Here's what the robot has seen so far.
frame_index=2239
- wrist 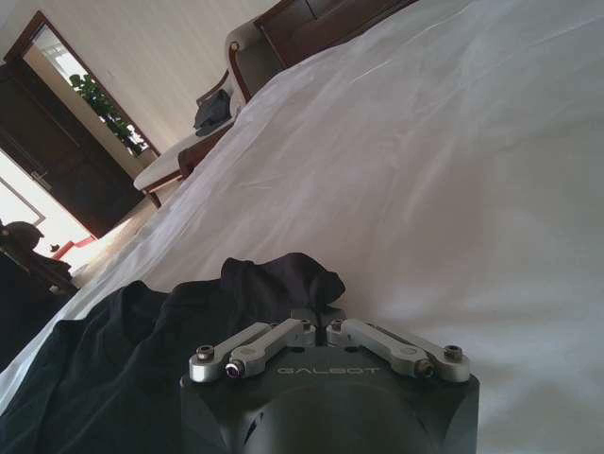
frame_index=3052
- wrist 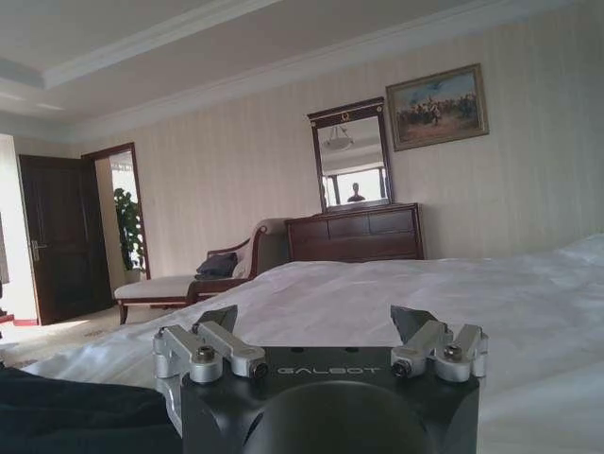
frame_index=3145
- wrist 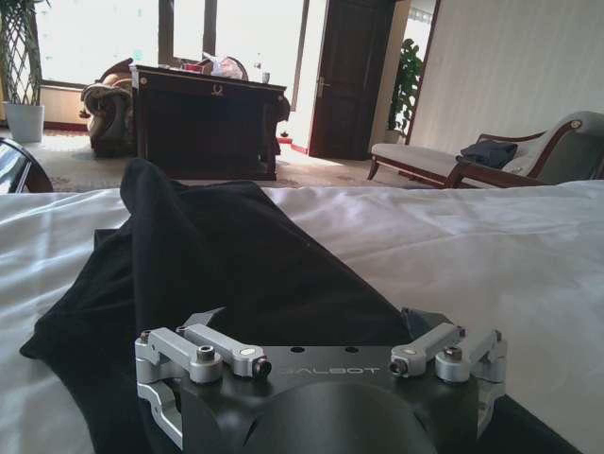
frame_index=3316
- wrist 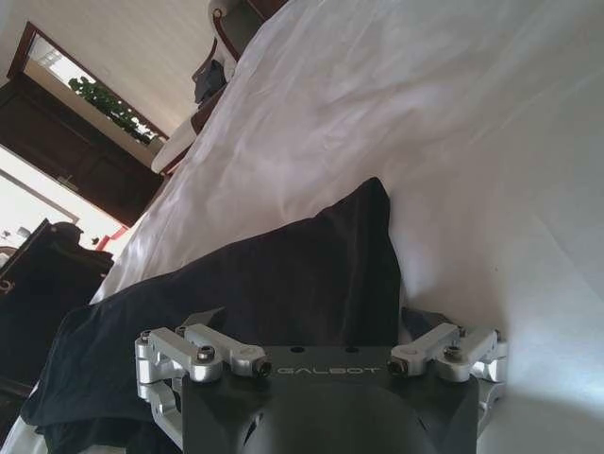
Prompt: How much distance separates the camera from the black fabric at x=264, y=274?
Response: about 11.8 inches

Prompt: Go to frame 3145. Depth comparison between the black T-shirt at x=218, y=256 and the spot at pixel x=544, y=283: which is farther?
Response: the spot at pixel x=544, y=283

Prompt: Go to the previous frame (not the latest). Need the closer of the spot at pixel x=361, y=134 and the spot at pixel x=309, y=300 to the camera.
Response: the spot at pixel x=309, y=300

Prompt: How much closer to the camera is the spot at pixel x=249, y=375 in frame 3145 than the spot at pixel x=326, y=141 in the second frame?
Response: 138.8 inches

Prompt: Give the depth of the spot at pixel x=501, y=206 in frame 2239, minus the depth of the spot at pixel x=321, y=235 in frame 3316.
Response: -2.3 inches

